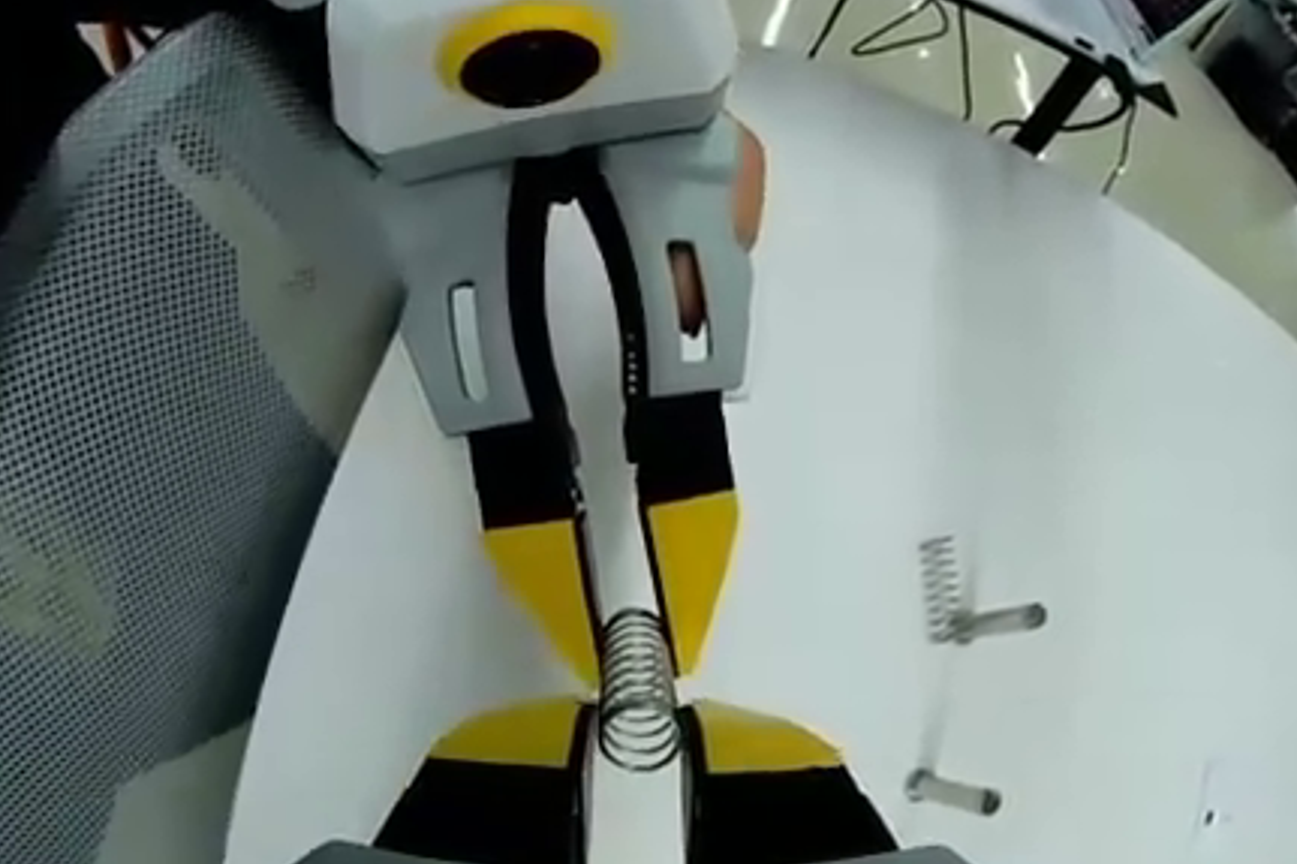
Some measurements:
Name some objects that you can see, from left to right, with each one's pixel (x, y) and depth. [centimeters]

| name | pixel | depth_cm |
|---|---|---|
| small metal cylinder | [922, 784] | 23.4 |
| small metal cylinder | [1030, 615] | 21.7 |

